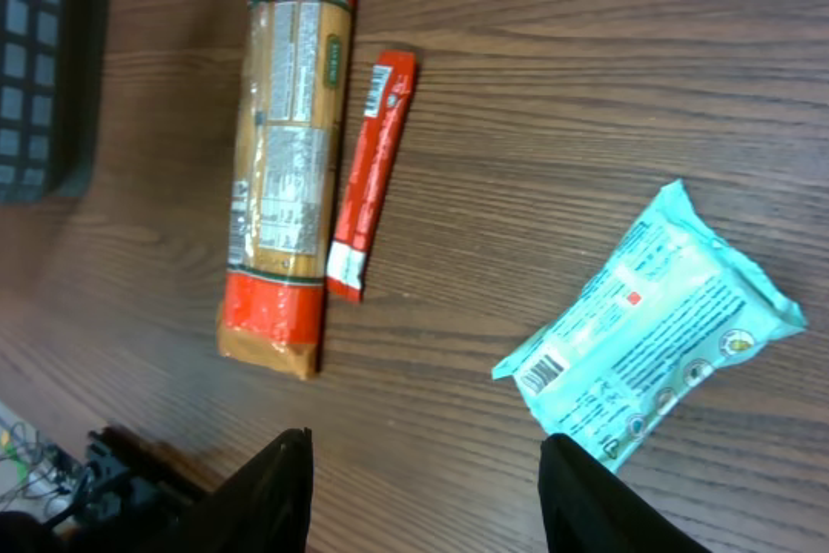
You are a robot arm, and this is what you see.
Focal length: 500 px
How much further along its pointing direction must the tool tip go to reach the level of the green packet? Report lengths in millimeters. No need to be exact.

110 millimetres

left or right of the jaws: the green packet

right

